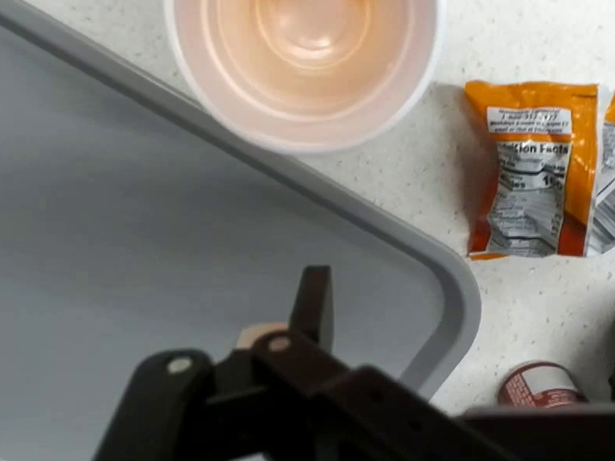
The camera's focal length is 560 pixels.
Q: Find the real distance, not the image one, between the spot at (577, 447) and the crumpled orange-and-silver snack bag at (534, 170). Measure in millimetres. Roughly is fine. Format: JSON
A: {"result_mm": 211}
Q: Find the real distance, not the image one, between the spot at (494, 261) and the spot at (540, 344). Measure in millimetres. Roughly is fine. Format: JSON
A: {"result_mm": 73}
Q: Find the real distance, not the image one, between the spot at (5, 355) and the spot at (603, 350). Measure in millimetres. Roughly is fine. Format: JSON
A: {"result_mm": 390}
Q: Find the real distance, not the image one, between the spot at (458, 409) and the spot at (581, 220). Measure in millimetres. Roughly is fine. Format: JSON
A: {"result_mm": 181}
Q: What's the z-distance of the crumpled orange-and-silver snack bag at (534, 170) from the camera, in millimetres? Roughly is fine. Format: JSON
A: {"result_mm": 269}
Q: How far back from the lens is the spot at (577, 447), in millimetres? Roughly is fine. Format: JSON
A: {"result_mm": 82}
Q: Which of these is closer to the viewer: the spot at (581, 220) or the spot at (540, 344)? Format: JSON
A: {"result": "spot at (581, 220)"}
